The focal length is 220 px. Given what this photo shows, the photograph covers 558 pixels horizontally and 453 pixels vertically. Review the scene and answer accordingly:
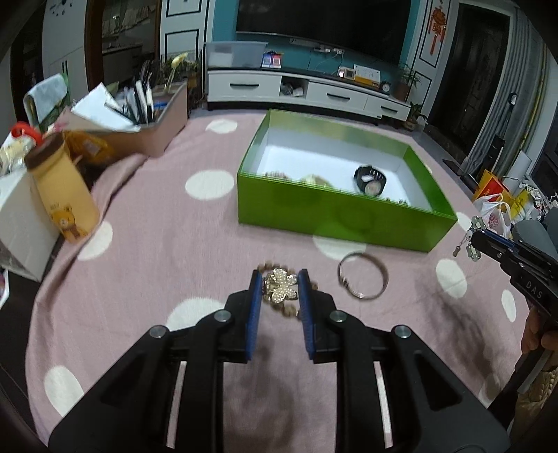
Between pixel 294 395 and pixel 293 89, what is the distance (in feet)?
6.539

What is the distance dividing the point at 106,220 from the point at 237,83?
5.409 ft

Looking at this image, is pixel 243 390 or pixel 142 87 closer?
pixel 243 390

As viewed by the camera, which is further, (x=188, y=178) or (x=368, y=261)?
(x=188, y=178)

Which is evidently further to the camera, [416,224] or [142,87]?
[142,87]

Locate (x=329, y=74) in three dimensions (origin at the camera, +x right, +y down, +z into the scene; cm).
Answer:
(48.5, -141.3, 167.0)

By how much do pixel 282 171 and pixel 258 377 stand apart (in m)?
0.280

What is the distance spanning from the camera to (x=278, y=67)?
146.4 cm

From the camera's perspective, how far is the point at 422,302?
0.203 m

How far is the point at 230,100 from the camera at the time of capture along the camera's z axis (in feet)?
5.071

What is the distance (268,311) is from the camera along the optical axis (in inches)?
7.29

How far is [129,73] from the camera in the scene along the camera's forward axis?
6.871 ft

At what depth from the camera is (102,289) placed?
163mm

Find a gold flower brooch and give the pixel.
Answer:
(281,289)

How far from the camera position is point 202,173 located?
31.0cm

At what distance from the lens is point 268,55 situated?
54.64 inches

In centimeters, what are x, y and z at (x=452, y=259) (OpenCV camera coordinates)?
(27.7, 6.1, 25.4)

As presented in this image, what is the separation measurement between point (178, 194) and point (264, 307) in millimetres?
190
